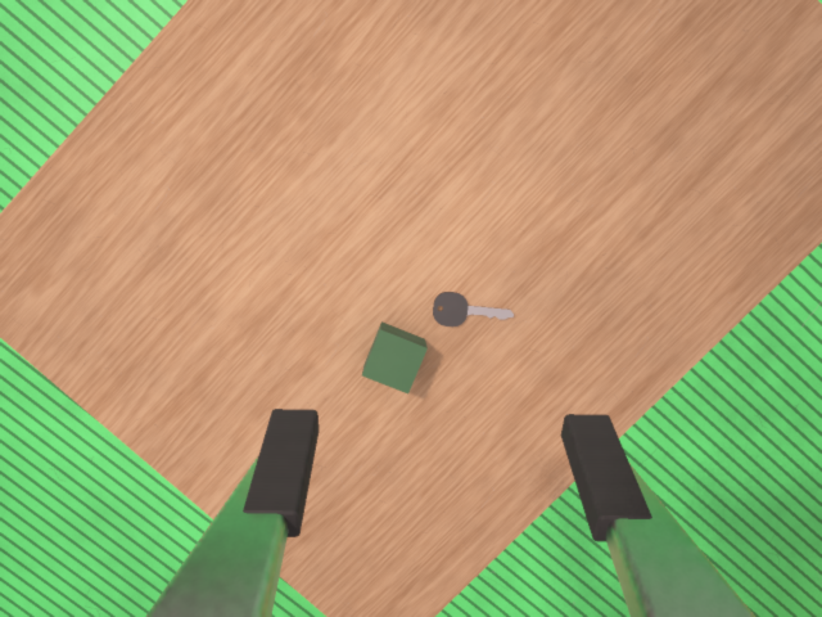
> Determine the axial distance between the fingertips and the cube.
21.8 centimetres
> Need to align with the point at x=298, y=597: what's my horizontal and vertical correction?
left by 9.2 centimetres / down by 32.4 centimetres
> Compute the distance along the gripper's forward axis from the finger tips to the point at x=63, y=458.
21.3 centimetres
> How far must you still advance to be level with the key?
25.7 centimetres
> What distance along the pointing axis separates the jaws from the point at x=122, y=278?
26.4 centimetres
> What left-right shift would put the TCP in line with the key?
right by 2.9 centimetres
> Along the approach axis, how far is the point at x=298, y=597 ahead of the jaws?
17.4 centimetres
